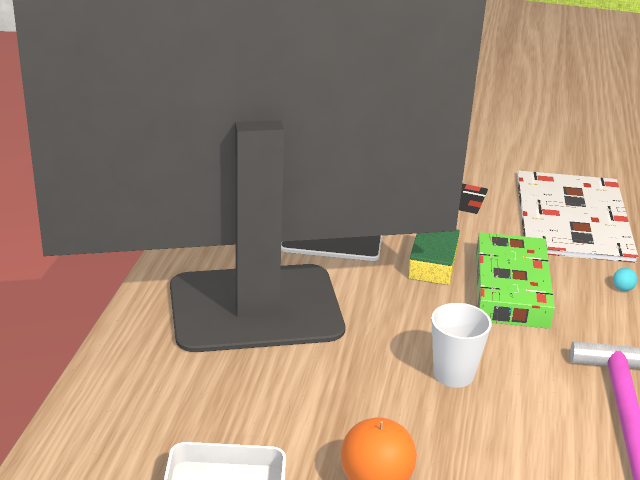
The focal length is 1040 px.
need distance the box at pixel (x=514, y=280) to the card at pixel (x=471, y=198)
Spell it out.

Twenty-eight centimetres

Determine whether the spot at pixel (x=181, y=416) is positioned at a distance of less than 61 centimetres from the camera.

Nope

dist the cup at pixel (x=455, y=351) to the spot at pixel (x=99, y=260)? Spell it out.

One hundred eighty-four centimetres

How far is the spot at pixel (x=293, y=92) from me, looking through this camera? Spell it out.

One hundred twenty-three centimetres

